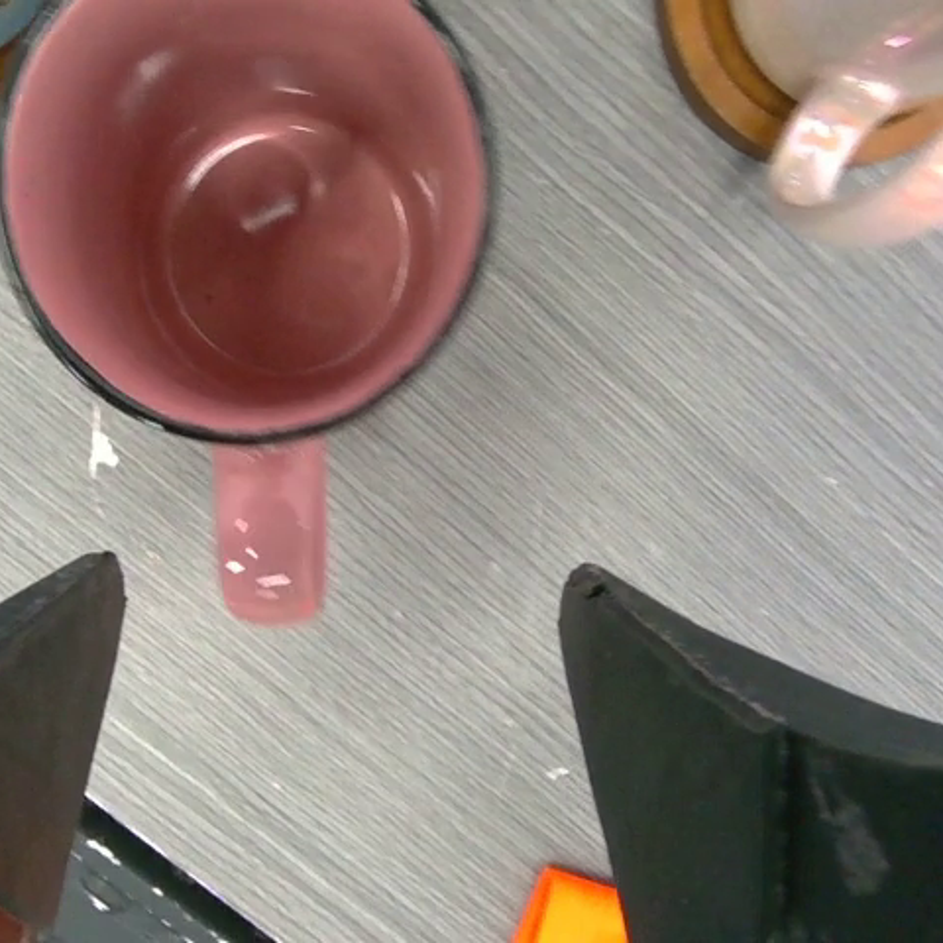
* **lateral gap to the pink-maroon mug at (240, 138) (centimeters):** 3.0 to the left
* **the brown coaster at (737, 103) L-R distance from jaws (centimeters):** 11.7 to the right
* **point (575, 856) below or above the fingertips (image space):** below
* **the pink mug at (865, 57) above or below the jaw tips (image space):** above
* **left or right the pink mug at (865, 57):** right
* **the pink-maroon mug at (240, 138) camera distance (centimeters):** 25.2
